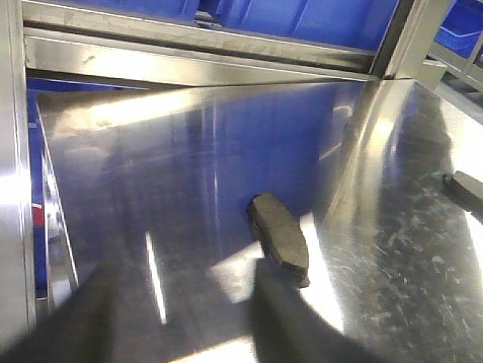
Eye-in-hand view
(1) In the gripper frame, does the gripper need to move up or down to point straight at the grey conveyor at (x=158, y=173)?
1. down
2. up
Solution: 1. down
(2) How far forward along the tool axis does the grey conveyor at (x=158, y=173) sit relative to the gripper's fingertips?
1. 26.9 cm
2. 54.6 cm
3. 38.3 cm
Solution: 3. 38.3 cm
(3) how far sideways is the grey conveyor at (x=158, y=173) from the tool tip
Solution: 1.7 cm to the left
